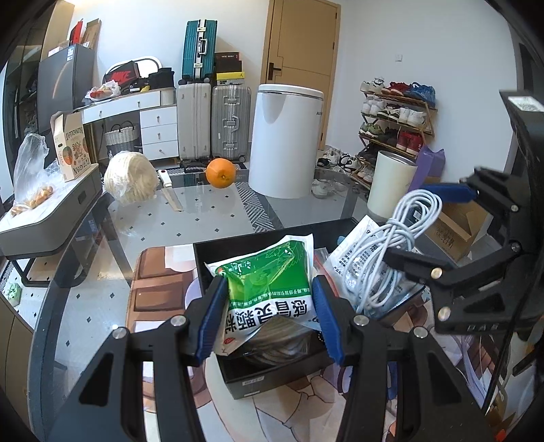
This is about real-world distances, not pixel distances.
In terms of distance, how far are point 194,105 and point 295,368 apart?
73.72 inches

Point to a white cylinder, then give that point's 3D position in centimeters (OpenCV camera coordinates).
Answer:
[391,184], at (22.4, -7.8, 33.7)

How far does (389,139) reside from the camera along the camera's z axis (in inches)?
55.35

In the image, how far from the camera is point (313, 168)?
0.440m

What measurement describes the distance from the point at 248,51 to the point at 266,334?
246.7 centimetres

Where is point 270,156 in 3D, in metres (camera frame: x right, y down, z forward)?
(-0.001, -0.133, 0.387)

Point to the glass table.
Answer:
(190,221)

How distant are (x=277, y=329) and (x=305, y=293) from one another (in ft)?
0.099

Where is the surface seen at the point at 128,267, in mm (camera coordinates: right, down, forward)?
(-190, 55, 227)

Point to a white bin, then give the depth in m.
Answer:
(284, 139), 0.362 m

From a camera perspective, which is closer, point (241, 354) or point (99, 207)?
point (241, 354)

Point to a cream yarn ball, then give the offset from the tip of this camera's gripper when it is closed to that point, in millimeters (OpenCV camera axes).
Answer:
(131, 180), offset (-259, -119, 188)

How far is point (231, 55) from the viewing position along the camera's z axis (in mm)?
1425

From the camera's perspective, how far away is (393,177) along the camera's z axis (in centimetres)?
32.9

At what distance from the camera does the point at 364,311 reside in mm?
131

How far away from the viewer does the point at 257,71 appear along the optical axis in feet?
5.981

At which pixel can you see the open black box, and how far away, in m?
(272,381), 0.111 m

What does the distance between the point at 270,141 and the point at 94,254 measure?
36.5 cm

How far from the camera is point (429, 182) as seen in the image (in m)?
1.150

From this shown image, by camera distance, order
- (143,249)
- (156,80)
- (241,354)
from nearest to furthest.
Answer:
(241,354) < (143,249) < (156,80)

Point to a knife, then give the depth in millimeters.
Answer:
[170, 190], 406 millimeters

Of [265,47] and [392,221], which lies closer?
[392,221]

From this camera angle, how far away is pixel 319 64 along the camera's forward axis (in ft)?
6.302
